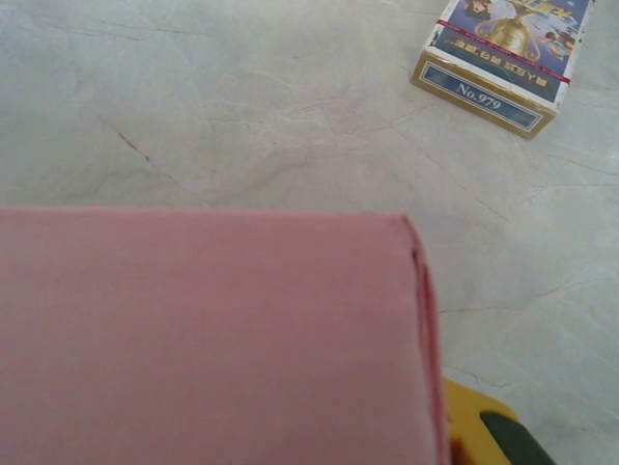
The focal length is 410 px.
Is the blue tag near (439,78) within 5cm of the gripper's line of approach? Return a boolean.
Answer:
False
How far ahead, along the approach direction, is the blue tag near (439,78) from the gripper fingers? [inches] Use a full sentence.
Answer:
The gripper's remaining advance to be level with the blue tag near (439,78) is 4.4in.
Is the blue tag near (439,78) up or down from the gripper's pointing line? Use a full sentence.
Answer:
To aim directly at the blue tag near (439,78), the end effector must shift, in its own frame, up.
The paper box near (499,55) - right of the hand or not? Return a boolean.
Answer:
True
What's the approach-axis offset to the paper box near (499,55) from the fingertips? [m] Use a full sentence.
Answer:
Looking down the gripper's axis, the fingertips are behind the paper box near (499,55) by 0.111m.
